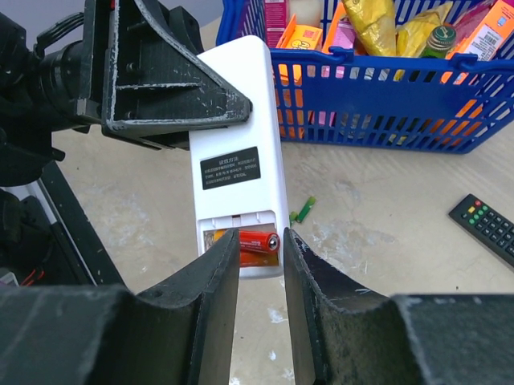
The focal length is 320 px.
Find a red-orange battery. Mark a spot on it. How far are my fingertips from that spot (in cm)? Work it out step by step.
Where the fingertips would meet: at (260, 235), depth ≈ 14.9 cm
Red-orange battery: at (254, 241), depth ≈ 15.8 cm
Ahead = object depth - fingertip depth = 15.8 - 14.9 = 0.9 cm
Right of the fingertips ≈ -0.3 cm
Down from the fingertips ≈ 0.4 cm
Total distance = √(ahead² + right² + down²) = √(0.9² + (-0.3)² + 0.4²) = 1.0 cm
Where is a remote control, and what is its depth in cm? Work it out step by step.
Position in the image: (474, 214)
Edge pixels: (480, 241), (500, 214)
Apparent size = √((500 - 480)² + (241 - 214)²) = 34 px
True size ≈ 4.6 cm
Depth = focal length · true size / apparent size = 320 · 4.6 / 34 = 43.3 cm
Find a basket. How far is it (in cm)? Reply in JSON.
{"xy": [370, 107], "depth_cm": 40.7}
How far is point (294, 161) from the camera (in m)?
0.510
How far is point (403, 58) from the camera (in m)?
0.321
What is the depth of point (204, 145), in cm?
17.8
